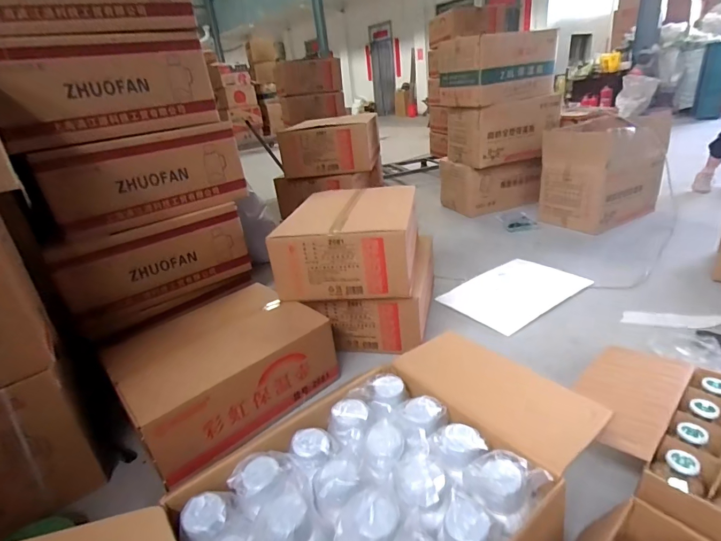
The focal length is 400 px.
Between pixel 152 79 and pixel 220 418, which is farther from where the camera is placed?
pixel 152 79

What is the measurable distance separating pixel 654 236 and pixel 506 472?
6.923 ft

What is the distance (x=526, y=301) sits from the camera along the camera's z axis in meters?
2.054

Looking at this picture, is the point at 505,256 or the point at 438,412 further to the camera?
the point at 505,256

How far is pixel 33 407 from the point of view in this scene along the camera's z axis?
1.083 m

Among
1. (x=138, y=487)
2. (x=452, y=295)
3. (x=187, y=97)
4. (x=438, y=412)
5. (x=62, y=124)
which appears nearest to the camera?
(x=438, y=412)

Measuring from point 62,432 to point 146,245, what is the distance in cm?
68.6

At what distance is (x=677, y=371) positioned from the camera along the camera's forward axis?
1.126m

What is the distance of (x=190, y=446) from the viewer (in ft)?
3.957

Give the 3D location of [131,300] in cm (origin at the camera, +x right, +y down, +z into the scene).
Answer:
(-88.7, 11.5, 155.1)

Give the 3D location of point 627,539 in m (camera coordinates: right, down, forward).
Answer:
(0.573, 0.576, 0.860)

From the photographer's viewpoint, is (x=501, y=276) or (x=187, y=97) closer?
(x=187, y=97)

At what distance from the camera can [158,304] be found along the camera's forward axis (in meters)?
1.620

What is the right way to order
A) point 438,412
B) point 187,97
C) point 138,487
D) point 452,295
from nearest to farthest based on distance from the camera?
point 438,412
point 138,487
point 187,97
point 452,295

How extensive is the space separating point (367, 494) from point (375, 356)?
2.842 feet

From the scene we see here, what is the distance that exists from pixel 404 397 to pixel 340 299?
58.3cm

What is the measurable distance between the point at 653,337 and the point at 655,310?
24.4 cm

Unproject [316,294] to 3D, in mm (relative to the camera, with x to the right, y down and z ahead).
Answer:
(-172, 96, 1579)

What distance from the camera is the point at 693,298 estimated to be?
1726mm

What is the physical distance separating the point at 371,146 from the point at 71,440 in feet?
6.545

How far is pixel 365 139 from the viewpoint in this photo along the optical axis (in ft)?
7.464

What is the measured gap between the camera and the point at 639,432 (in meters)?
0.949

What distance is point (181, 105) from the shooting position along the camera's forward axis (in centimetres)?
148.7
